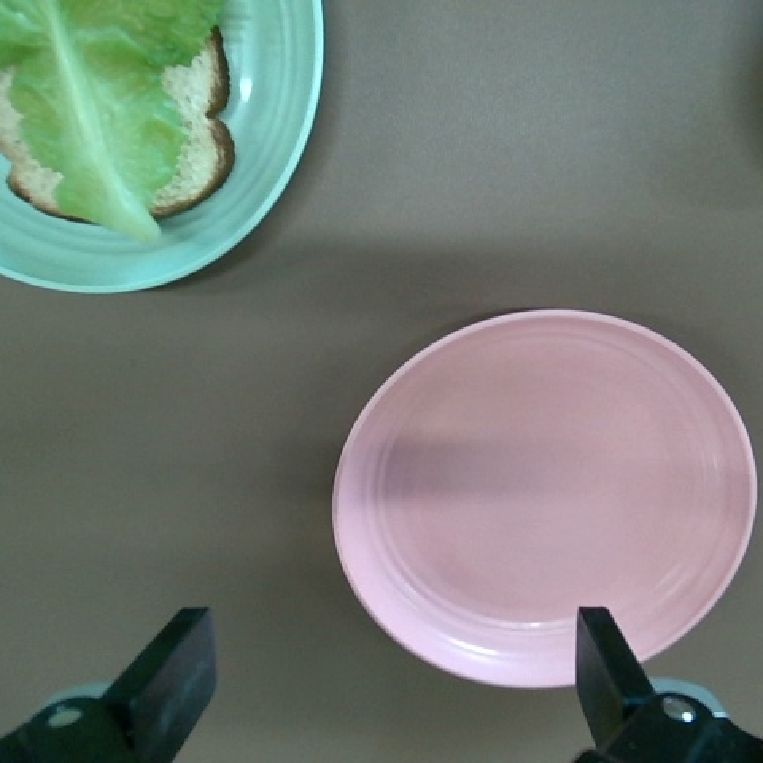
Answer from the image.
Input: If the image centre were the origin and the x-axis pointed right, would the pink plate at pixel (552, 464)'s x value be negative or positive?
Output: positive
Input: If the pink plate at pixel (552, 464) gets towed away from the middle of the image, which side goes first, right or left?
Output: right
